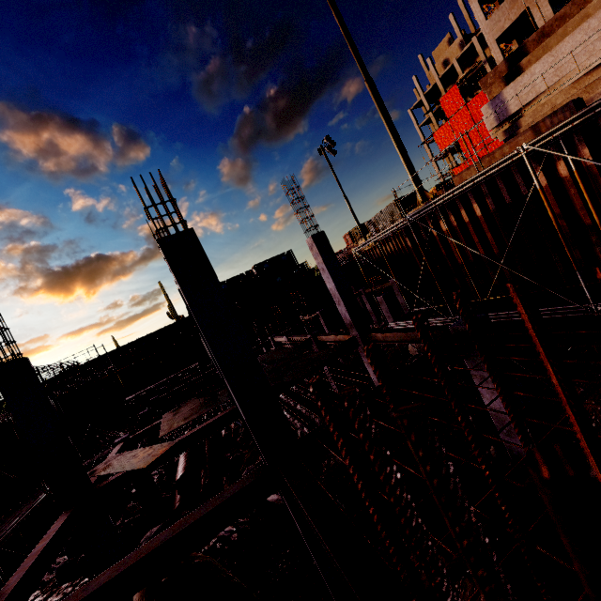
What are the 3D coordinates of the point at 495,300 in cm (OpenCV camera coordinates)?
(680, -2, 1048)

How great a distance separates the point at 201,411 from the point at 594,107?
1337 centimetres

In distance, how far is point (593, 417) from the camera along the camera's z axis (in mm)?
7066

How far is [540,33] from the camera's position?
9867mm

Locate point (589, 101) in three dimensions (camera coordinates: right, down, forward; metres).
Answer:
(8.77, -6.03, 9.12)

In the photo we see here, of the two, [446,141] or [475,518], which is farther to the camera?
[446,141]

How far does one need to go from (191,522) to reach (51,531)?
16.5 feet

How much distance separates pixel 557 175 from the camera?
25.7ft

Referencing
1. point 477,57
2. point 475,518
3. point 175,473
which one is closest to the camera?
point 475,518

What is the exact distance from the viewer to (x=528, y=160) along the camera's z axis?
6730 mm

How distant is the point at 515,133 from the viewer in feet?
35.8

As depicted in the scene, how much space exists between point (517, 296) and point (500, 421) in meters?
8.09

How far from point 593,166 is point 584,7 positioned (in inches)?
239

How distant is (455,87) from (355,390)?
68.6 m

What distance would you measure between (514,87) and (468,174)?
304cm

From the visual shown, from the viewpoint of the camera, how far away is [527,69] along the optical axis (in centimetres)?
991

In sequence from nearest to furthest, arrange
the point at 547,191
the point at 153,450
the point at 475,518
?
the point at 475,518
the point at 547,191
the point at 153,450

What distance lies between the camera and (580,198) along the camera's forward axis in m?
7.53

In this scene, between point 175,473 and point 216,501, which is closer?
point 216,501

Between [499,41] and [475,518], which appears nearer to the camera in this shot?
[475,518]

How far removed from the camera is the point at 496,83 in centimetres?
1117

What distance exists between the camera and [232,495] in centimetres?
474

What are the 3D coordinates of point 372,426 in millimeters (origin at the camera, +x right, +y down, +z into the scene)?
(111, 196, 466)
